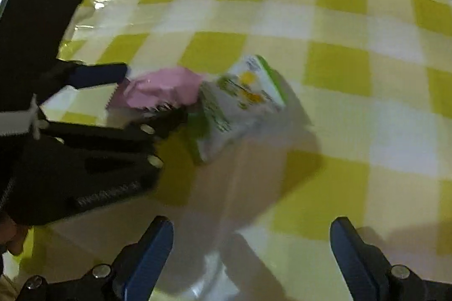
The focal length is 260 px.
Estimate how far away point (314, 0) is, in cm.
22.3
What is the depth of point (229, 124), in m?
0.161
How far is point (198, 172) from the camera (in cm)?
16.5
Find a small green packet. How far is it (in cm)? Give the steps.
Location: (232, 102)
Edges: (187, 135), (274, 73)
Size in the image = √((274 − 187)² + (135 − 73)²) = 107 px
Actual size ≈ 7.2 cm
Distance = focal length × actual size / size in the image = 260 × 7.2 / 107 = 17.5 cm
